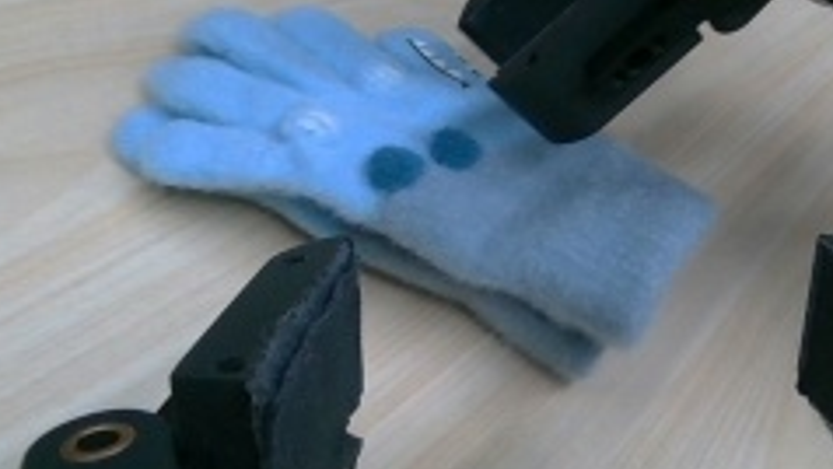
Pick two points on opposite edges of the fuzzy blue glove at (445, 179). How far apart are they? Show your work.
Actual size ~ 13.0 cm
Edges: (183, 56), (668, 284)
Size in pixels = sqrt((668 - 183)**2 + (284 - 56)**2) = 536 px
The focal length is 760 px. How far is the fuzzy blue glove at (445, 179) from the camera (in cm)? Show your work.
Distance from the camera = focal length * actual size / size in pixels = 760 * 13.0 / 536 = 18.4 cm
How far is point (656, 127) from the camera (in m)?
0.256
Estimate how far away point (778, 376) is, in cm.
20.2
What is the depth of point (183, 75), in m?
0.182
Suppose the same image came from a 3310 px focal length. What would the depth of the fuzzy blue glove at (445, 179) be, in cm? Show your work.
Distance from the camera = focal length * actual size / size in pixels = 3310 * 13.0 / 536 = 80.3 cm
